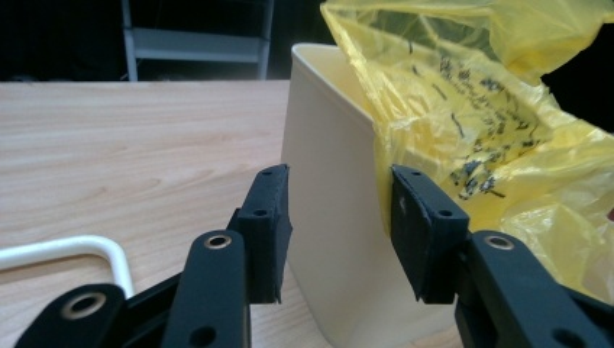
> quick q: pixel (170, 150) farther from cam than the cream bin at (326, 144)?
yes
